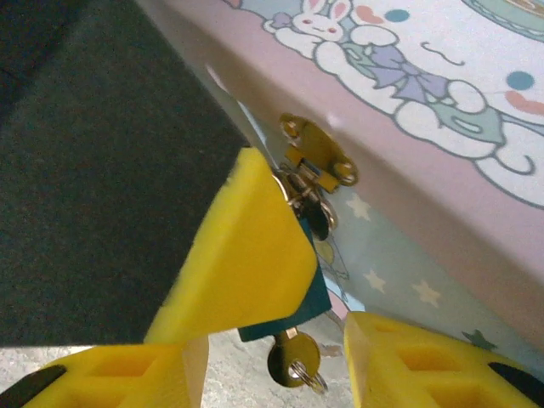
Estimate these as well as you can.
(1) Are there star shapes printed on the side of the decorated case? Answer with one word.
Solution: Yes
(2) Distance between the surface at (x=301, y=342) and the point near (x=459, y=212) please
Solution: 2.1in
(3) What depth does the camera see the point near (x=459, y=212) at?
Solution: Approximately 2.0in.
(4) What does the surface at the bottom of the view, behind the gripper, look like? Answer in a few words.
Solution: A pale grey, mottled surface
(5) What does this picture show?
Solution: A yellow gripper is close to a pastel case decorated with cartoon characters, where a teal padlock with a key in it hangs from a brass-coloured latch.
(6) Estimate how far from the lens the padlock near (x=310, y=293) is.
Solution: Roughly 3.2in from the viewpoint.
